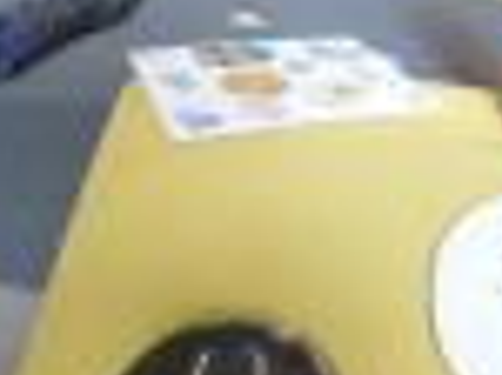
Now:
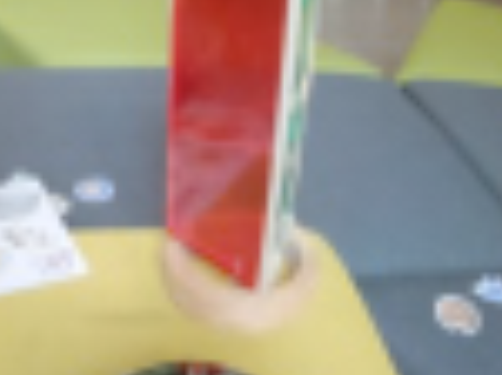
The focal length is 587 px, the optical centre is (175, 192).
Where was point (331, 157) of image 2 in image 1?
out of view
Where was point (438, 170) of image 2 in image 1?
out of view
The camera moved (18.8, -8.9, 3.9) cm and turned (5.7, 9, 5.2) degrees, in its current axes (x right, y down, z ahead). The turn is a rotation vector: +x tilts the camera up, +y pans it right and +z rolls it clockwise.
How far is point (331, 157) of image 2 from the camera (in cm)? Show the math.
In image 1: out of view, so can't triangulate
Depth ~ 65.1 cm
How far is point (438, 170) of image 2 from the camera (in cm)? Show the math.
In image 1: out of view, so can't triangulate
Depth ~ 63.1 cm
